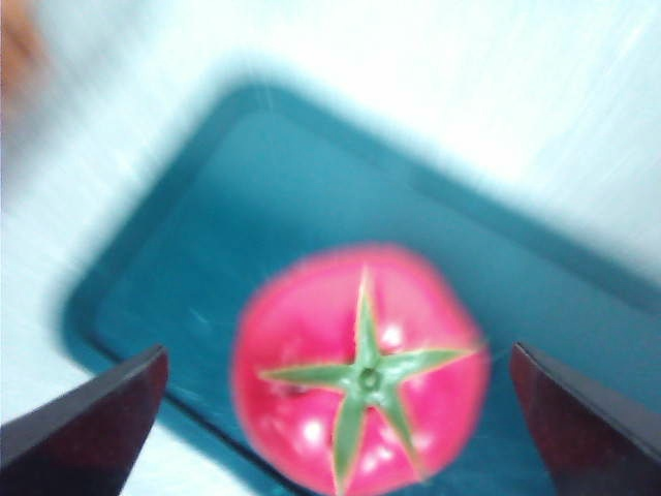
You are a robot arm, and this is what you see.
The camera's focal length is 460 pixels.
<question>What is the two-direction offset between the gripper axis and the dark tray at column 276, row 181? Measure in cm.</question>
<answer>3.0 centimeters to the left, then 2.2 centimeters up</answer>
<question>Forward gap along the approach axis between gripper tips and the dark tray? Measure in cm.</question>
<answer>10.9 centimeters</answer>
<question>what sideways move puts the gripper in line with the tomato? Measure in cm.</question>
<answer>0.5 centimeters to the right</answer>
